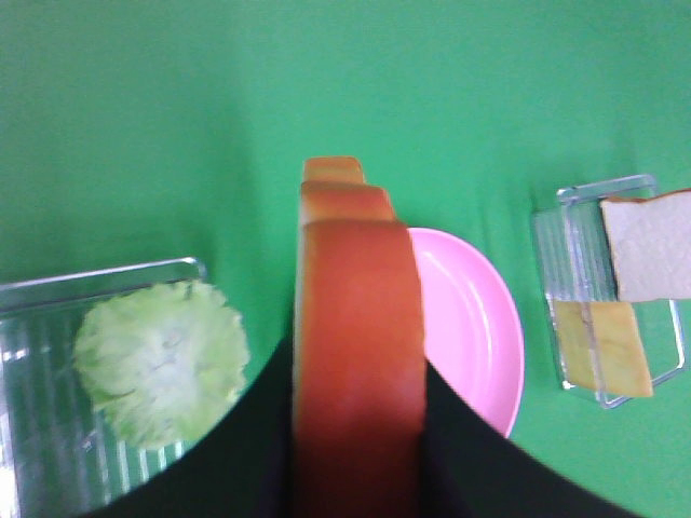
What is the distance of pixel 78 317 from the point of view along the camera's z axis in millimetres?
323

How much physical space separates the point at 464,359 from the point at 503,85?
0.259 meters

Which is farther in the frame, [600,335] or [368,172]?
[600,335]

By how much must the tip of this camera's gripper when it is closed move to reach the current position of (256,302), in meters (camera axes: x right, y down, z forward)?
(-0.061, 0.016, 0.256)

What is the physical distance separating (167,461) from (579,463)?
0.389m

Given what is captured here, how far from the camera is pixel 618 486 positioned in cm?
54.2

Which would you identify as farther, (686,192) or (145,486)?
(686,192)

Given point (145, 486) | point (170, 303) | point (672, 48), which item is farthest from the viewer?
point (672, 48)

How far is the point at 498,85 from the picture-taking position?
1.658 feet

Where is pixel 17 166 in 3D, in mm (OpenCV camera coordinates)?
(-190, -40, 314)

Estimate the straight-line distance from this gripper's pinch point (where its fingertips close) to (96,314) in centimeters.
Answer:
23.2

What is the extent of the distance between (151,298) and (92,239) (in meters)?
0.068

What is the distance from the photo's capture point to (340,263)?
0.076 m

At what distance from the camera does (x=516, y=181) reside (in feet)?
1.665

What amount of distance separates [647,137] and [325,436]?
2.144 ft

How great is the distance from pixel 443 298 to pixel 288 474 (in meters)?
0.375

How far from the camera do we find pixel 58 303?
0.317m

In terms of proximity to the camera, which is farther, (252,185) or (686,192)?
(686,192)

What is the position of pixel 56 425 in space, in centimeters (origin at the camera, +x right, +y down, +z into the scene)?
(-16.7, 11.1, 31.3)

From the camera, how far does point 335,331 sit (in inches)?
2.93

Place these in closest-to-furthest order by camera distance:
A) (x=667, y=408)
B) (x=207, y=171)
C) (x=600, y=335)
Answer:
(x=207, y=171)
(x=600, y=335)
(x=667, y=408)

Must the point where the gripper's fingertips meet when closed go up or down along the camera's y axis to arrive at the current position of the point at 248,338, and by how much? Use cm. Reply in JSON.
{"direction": "down", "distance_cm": 4.0}

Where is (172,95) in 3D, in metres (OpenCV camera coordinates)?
(-0.115, -0.094, 0.360)

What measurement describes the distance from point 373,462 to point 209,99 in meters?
0.336

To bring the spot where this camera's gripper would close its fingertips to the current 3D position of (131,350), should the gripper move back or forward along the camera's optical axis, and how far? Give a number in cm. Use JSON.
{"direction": "forward", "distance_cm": 19.7}

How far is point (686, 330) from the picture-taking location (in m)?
0.625

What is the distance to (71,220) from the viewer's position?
32.5 cm
